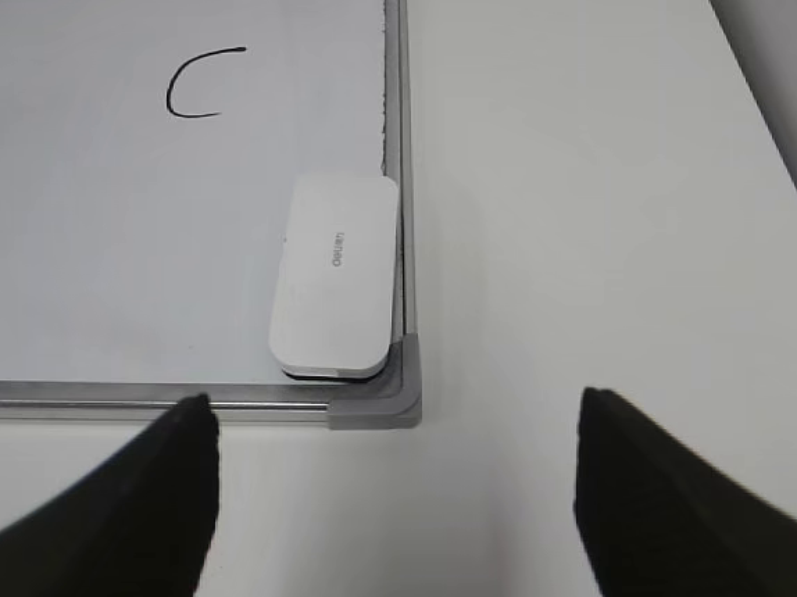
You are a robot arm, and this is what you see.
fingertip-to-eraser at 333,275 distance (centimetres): 25.6
